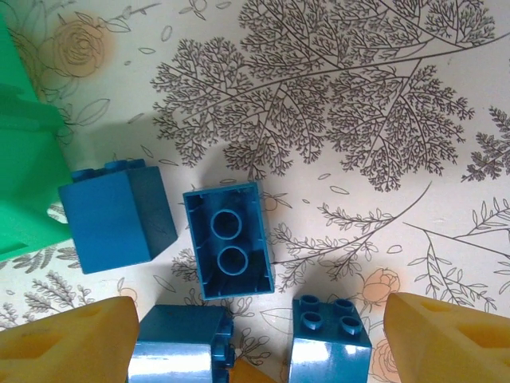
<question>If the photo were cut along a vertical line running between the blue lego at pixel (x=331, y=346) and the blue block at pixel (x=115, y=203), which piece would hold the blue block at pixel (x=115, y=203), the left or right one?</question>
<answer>left</answer>
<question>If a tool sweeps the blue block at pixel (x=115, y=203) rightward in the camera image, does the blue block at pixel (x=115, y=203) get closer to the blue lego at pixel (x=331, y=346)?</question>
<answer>yes</answer>
